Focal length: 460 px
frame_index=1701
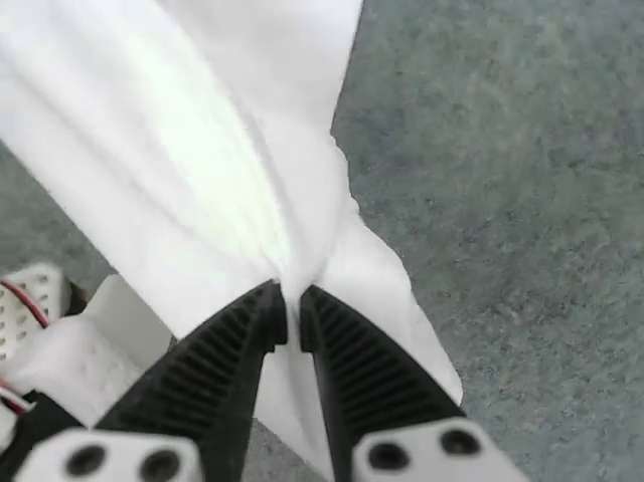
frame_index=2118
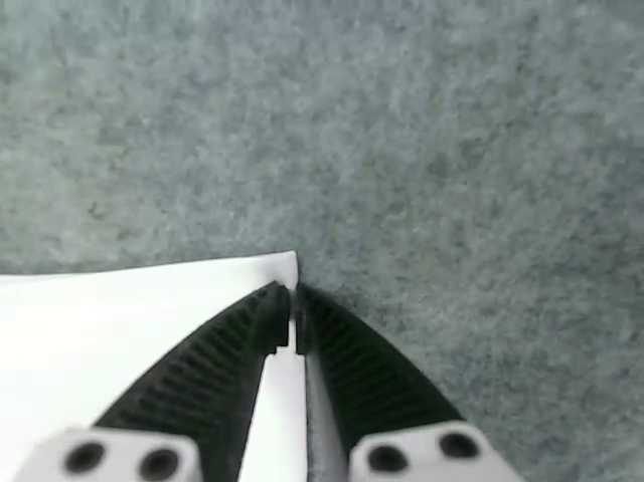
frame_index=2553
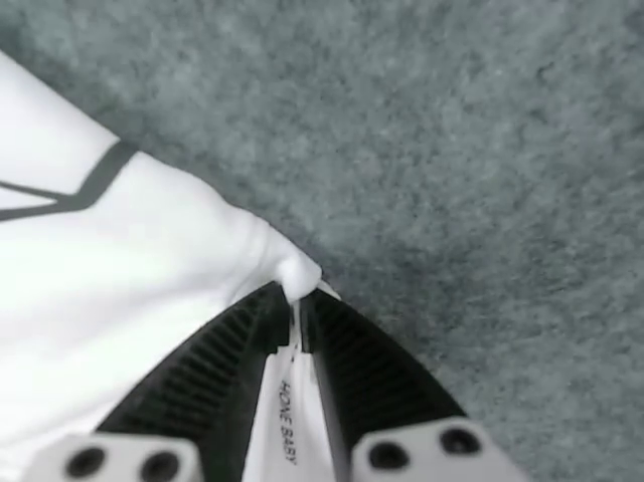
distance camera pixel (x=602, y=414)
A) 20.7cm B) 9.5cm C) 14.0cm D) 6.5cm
C)
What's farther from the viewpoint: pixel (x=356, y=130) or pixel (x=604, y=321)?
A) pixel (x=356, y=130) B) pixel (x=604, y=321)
B)
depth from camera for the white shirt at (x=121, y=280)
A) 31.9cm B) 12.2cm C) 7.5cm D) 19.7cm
B)
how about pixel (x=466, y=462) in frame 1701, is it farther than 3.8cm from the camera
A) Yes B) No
A)
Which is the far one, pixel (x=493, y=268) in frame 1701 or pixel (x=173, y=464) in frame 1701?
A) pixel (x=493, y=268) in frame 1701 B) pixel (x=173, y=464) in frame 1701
A)
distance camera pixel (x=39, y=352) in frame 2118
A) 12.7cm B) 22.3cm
A)
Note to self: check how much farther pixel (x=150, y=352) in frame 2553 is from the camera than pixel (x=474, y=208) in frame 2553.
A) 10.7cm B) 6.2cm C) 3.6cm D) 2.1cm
D)
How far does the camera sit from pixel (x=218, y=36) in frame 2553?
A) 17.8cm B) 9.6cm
B)
